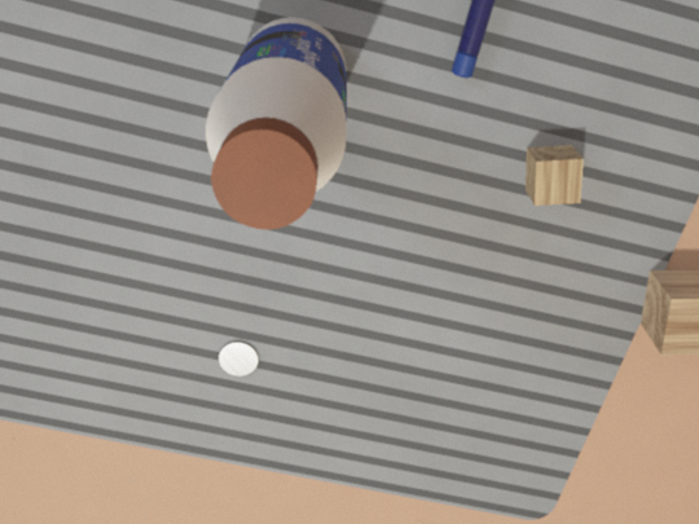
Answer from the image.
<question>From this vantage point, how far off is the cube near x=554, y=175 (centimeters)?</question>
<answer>Somewhere near 36.1 centimeters.</answer>
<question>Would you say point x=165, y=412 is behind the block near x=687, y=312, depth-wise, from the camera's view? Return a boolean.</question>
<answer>true</answer>
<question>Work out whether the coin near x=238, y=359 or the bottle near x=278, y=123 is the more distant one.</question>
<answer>The coin is further away.</answer>
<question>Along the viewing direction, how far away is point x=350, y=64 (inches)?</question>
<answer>The camera is 14.2 inches from point x=350, y=64.</answer>
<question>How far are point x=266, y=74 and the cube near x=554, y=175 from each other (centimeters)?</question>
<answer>About 15.7 centimeters.</answer>
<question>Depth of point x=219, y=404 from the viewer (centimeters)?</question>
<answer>It's about 43.8 centimeters away.</answer>
